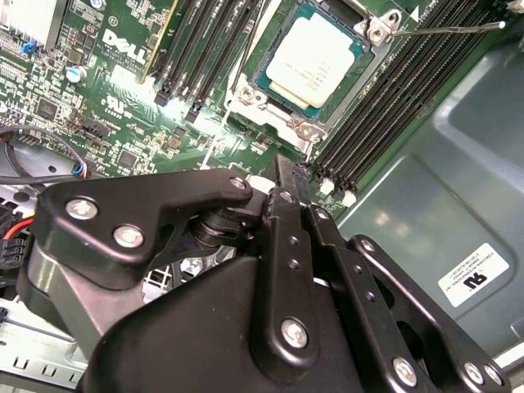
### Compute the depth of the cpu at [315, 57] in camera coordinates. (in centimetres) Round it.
roughly 19 cm

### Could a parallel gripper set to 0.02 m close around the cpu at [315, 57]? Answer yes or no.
no

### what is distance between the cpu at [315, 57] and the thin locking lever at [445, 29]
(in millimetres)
roughly 68 mm

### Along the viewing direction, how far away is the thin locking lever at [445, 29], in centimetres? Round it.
roughly 15 cm

